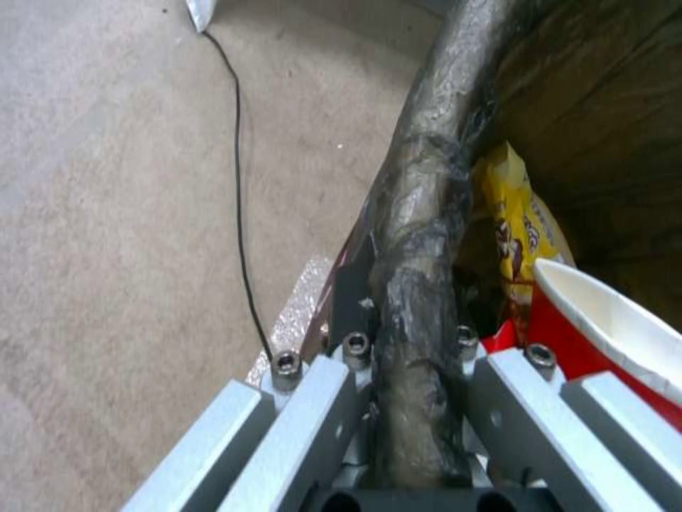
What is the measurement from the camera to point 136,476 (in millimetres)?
401

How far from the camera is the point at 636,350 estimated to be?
17.6cm

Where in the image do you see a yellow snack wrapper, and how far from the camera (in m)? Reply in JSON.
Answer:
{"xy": [515, 227], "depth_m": 0.226}

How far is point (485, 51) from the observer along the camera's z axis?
132mm

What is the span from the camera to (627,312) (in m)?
0.183

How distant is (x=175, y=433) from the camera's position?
0.418 m

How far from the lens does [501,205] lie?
0.736 feet

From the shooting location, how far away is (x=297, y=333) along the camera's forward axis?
1.508ft
